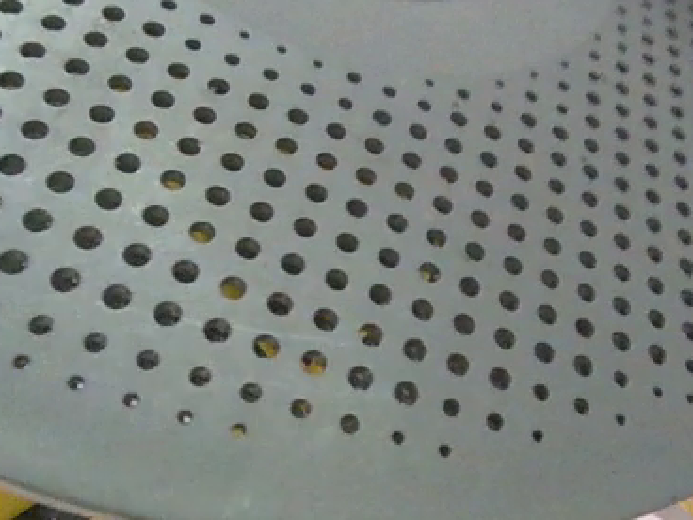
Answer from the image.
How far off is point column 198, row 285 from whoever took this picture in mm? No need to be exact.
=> Around 67 millimetres.
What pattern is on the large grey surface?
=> Rows of round holes
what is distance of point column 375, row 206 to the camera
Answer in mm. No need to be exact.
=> Around 78 millimetres.
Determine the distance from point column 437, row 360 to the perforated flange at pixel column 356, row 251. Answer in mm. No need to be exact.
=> Around 13 millimetres.
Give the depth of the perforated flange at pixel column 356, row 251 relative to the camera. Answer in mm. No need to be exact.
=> Around 74 millimetres.
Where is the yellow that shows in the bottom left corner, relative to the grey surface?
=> It is just beyond the curved edge of the grey surface.
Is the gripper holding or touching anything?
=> No gripper can be seen in the photo, so nothing is seen being held or touched by one.
